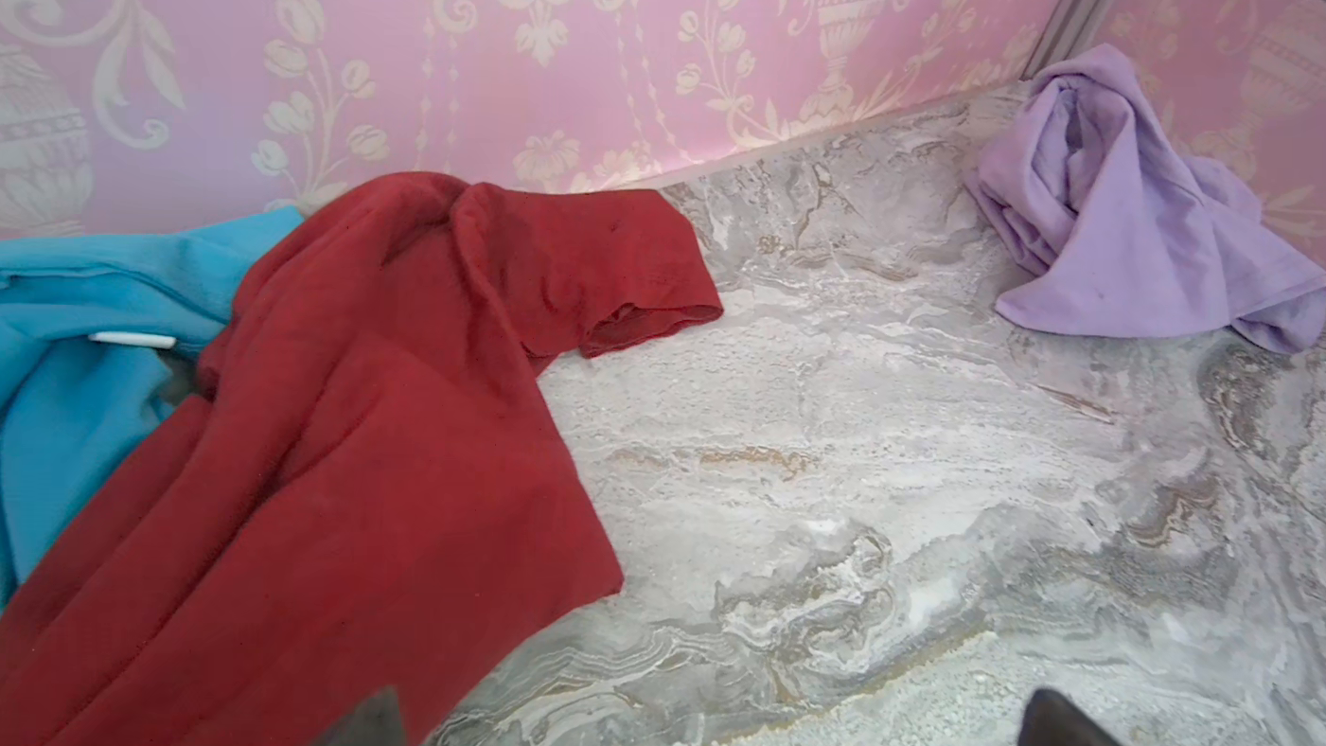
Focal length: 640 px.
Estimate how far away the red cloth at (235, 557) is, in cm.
22.9
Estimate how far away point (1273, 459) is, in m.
0.42
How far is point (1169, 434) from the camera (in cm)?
42.5
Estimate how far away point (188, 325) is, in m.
0.29
